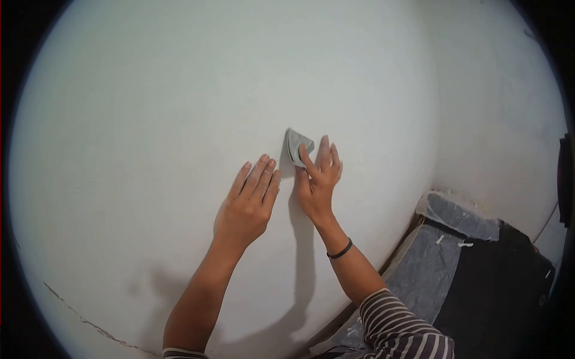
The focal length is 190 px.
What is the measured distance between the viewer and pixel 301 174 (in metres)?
0.349

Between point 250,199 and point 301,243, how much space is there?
22.3 cm

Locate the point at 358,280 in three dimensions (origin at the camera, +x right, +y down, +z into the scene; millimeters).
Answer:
(137, 206, 320)

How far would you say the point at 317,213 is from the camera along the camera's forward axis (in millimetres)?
343

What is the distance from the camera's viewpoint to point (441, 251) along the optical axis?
0.779 meters

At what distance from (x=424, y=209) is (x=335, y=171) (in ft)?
3.614

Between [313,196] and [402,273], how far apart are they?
36.45 inches

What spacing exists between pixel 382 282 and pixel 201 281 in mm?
353

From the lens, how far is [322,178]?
13.32 inches

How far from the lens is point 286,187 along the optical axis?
1.173 ft

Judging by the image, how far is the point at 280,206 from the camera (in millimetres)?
367

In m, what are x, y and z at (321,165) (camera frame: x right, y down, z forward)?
(0.062, -0.030, 0.367)

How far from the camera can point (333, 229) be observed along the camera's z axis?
350 mm

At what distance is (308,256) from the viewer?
1.550ft

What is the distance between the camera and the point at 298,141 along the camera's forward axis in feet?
1.121

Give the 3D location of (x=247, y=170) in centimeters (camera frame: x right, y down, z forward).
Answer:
(-6.8, -1.4, 28.5)

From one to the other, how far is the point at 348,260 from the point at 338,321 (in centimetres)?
121.2
